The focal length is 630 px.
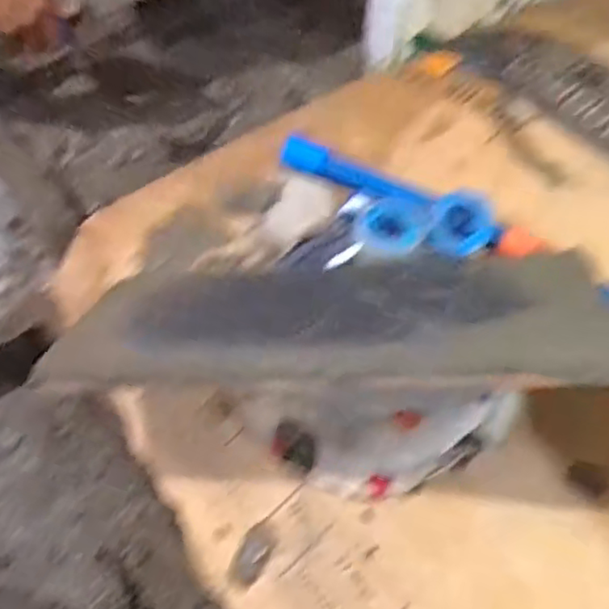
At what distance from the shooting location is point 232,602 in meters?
0.35

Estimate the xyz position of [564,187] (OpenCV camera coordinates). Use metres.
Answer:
(0.198, -0.089, 0.484)

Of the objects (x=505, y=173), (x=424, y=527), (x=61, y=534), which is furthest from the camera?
(x=61, y=534)

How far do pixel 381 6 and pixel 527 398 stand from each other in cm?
57.2

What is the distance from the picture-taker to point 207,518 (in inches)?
14.63

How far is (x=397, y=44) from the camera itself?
30.37 inches

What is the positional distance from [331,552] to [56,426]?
45.7 centimetres

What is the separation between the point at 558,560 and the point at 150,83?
77.1 cm

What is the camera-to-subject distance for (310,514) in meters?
0.36

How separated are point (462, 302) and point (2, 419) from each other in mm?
589

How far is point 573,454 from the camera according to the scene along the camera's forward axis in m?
0.37

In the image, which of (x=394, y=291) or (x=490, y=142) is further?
(x=490, y=142)

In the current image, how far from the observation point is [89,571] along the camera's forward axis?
2.084 ft

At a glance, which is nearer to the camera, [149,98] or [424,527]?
[424,527]

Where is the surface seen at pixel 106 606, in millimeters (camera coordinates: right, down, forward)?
(-188, 286, 598)

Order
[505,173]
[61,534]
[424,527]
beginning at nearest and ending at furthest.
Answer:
[424,527]
[505,173]
[61,534]

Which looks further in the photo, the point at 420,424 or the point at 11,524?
the point at 11,524

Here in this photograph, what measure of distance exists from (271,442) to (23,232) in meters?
0.68

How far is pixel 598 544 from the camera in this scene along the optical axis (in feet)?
1.13

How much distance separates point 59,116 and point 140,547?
57.9 cm

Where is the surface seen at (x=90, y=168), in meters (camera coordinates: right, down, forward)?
(-0.297, -0.189, 0.880)

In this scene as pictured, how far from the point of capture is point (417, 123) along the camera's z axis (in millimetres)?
524

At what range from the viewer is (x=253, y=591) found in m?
0.35
